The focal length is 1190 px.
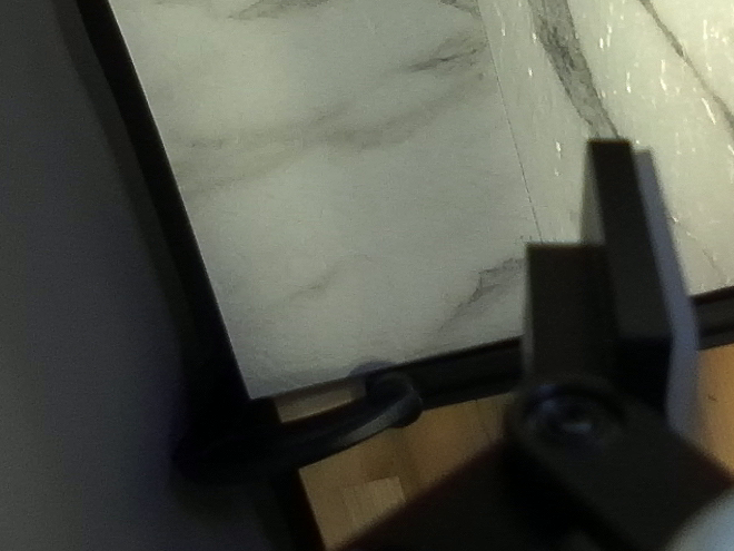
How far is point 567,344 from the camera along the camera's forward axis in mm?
122

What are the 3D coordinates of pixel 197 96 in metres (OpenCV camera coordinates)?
(-0.074, -0.080, 0.549)

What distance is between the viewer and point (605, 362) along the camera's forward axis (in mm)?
116

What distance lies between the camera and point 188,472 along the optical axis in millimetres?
583

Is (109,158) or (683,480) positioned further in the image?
(109,158)

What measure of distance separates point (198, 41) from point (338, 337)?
6.02 inches

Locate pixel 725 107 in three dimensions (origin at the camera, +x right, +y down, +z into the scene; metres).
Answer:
(0.158, -0.074, 0.524)

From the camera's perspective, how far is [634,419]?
105mm

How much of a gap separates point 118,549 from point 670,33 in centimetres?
31.5

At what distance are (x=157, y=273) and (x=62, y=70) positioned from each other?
0.10 m

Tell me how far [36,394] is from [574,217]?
0.790ft

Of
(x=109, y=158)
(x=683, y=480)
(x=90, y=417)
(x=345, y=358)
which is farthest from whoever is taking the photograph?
(x=345, y=358)

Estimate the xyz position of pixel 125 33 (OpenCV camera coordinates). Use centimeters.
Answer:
(-10.5, -10.6, 54.1)

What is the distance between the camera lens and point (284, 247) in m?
0.57

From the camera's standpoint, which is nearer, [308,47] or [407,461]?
[308,47]

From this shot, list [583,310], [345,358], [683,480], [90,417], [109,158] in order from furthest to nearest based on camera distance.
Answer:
[345,358]
[109,158]
[90,417]
[583,310]
[683,480]

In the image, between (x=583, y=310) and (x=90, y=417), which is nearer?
(x=583, y=310)

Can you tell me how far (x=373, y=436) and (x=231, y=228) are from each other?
0.12 meters

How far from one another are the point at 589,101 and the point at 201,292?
0.20 m

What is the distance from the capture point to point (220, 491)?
0.61m

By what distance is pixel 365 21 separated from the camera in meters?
0.53

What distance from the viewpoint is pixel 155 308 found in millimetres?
575

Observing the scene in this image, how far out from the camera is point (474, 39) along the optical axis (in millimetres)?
525
